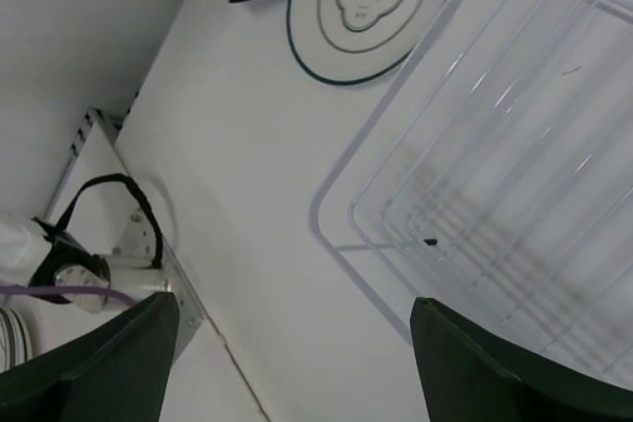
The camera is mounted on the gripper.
Input: left or right: which way does the dish rack @ column 512, row 185 go to reach the plate @ column 359, row 14? Answer in JSON.
Output: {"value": "left"}
Input: Vertically in the image, from the plate @ column 359, row 14 to the dish rack @ column 512, row 185: up or down? Answer in JSON.
Output: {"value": "down"}
Input: Would the fingertips end up beyond the plate @ column 359, row 14 if the gripper moved forward exactly 0.28 meters? Answer in JSON.
Output: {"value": false}
